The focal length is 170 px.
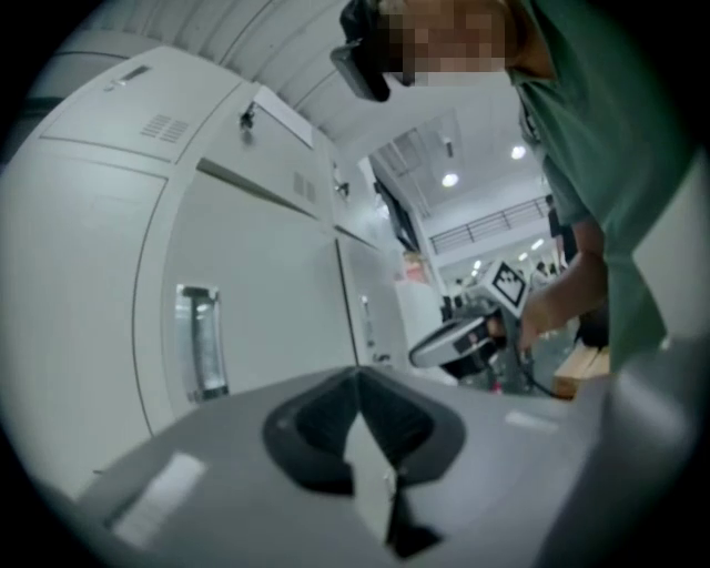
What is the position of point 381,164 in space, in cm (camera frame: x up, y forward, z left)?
(334.0, 407.1, -67.4)

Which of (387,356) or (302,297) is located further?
(387,356)

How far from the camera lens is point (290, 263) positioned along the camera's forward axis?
0.859 feet

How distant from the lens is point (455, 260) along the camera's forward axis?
5.784 meters

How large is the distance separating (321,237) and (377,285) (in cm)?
23.7

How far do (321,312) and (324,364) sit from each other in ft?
0.288

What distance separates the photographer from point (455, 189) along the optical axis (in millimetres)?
5361

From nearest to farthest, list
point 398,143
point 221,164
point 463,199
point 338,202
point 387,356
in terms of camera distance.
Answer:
point 221,164, point 387,356, point 338,202, point 398,143, point 463,199

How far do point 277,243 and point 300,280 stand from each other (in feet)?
0.230

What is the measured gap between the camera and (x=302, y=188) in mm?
362

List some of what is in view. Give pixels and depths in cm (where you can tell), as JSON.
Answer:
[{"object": "door", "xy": [261, 300], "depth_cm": 19.6}, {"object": "handle", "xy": [201, 344]}]

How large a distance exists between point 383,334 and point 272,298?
31.5 cm

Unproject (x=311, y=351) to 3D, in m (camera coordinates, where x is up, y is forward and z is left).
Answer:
(-0.100, 0.235, 0.068)

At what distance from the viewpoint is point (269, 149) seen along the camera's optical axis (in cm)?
29.5

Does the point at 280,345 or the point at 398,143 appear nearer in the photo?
the point at 280,345

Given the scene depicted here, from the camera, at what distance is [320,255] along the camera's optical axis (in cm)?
33.9

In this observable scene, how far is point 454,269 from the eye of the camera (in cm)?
593.9

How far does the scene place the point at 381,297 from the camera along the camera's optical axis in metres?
0.508
